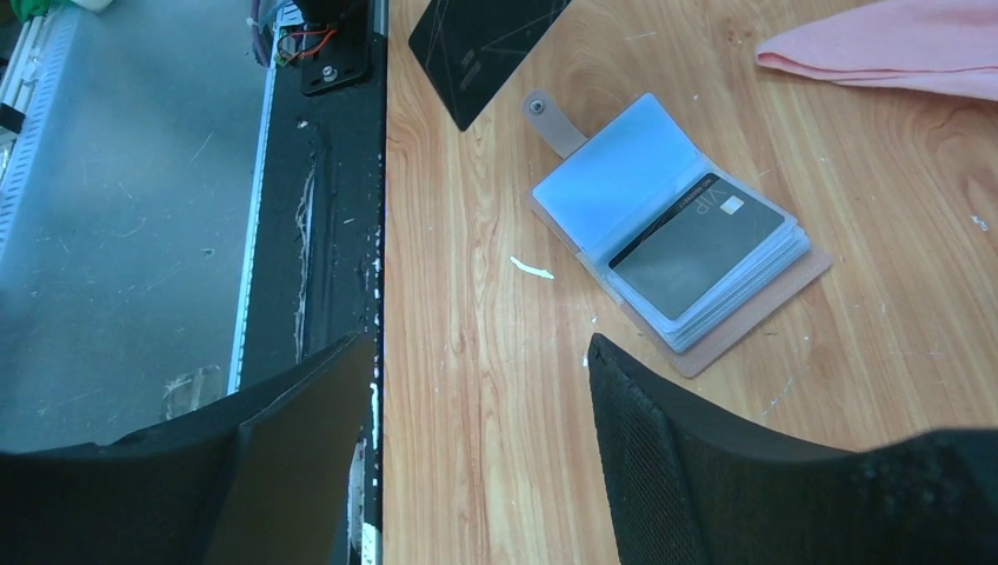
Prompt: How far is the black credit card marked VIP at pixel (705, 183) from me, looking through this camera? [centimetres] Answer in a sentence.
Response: The black credit card marked VIP at pixel (705, 183) has a depth from the camera of 30.3 centimetres.

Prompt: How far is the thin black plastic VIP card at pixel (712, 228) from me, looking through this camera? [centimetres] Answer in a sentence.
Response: The thin black plastic VIP card at pixel (712, 228) has a depth from the camera of 28.8 centimetres.

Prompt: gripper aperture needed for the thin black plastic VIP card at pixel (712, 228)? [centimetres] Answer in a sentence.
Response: The real width of the thin black plastic VIP card at pixel (712, 228) is roughly 5.1 centimetres.

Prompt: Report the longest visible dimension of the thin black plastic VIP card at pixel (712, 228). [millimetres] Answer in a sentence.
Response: Along its longest axis, the thin black plastic VIP card at pixel (712, 228) measures 85 millimetres.

